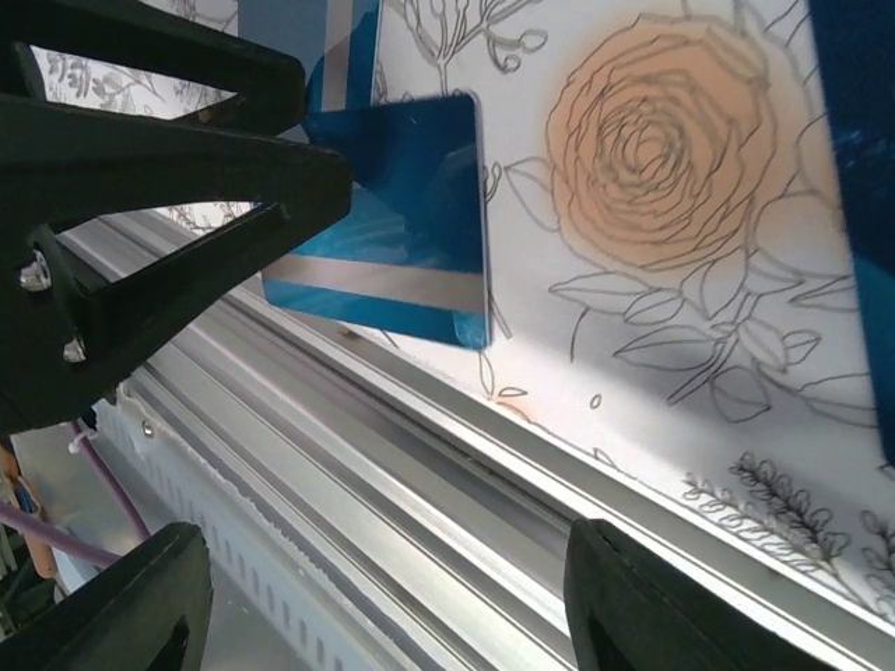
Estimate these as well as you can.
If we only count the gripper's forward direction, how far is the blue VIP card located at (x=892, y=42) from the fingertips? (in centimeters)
1.0 centimeters
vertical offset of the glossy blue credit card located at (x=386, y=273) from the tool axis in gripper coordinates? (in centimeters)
2.3 centimeters up
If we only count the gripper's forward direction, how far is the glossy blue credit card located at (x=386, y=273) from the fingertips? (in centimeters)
7.0 centimeters
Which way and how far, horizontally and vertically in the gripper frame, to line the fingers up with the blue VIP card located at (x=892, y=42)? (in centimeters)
5.9 centimeters to the right / 7.3 centimeters up
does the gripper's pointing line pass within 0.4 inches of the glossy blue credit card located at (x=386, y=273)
Nope
